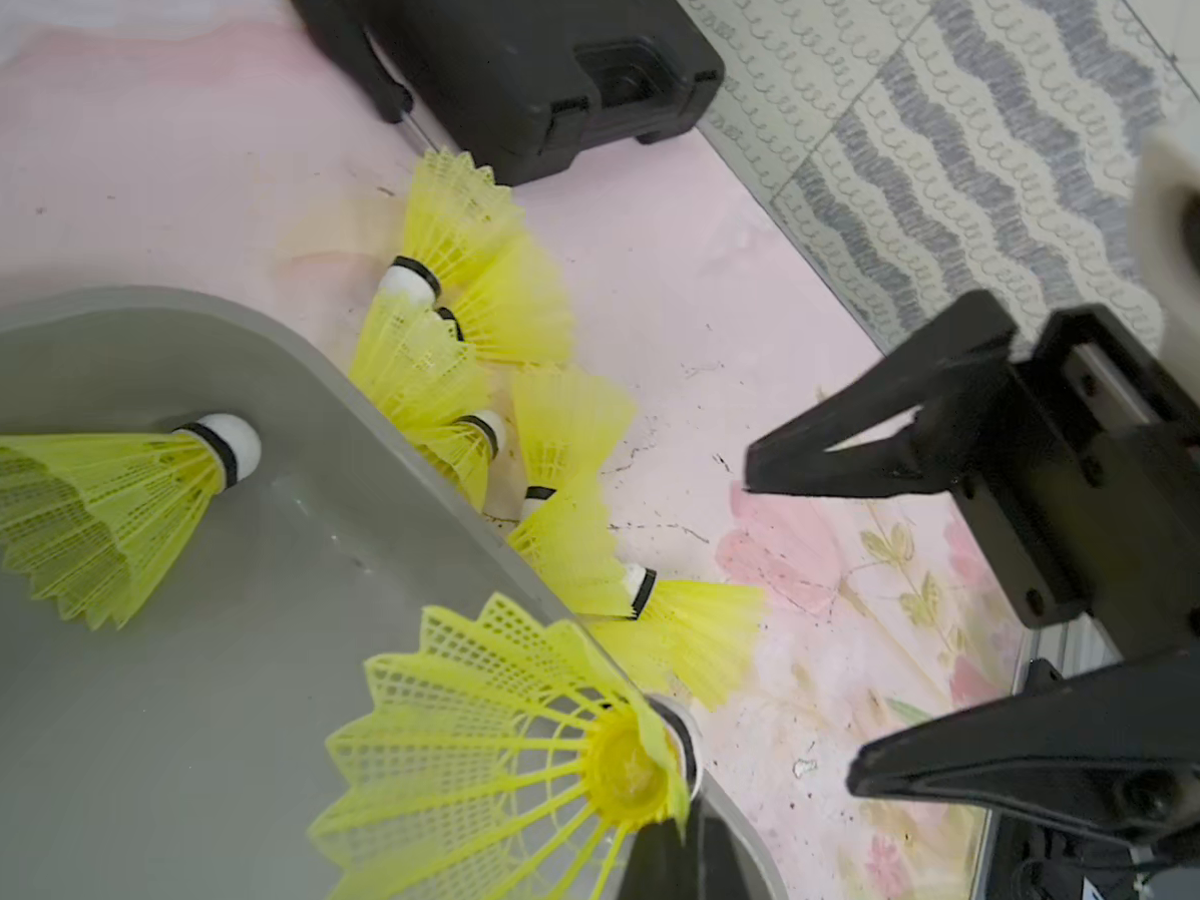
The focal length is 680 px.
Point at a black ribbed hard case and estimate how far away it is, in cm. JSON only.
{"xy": [510, 21], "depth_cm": 39.1}
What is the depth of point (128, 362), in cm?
23.1
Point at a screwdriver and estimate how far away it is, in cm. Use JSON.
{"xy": [345, 41], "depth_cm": 37.8}
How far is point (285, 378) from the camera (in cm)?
25.0
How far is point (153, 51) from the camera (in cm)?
33.1
